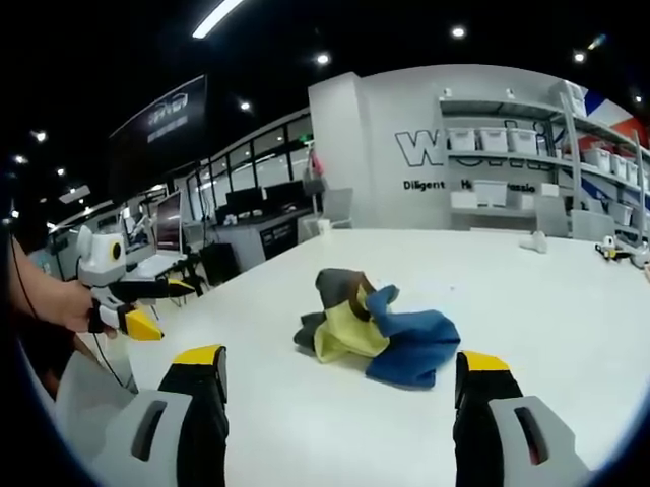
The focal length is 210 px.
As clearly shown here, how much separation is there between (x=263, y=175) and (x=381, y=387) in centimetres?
455.9

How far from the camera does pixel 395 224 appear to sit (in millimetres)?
2739

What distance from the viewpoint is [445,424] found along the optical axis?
0.18 meters

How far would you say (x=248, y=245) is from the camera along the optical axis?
7.606ft

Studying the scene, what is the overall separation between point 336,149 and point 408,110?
1.07 metres

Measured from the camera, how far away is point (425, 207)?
2.48 m

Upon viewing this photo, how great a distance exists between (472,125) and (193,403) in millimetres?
2847

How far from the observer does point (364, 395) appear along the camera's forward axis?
252 mm

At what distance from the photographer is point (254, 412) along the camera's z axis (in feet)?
0.75

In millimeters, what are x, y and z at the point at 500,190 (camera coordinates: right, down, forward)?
(1662, -652, 1664)

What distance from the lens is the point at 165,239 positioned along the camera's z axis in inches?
26.47

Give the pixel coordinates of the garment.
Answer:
(371,327)

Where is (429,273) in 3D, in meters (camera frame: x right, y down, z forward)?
(0.263, 0.056, 0.576)

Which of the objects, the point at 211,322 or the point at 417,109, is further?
the point at 417,109

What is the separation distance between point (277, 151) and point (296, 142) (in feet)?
1.57

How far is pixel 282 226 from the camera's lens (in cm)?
247.0

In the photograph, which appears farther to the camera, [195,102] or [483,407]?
[195,102]

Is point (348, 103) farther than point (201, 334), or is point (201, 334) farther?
point (348, 103)
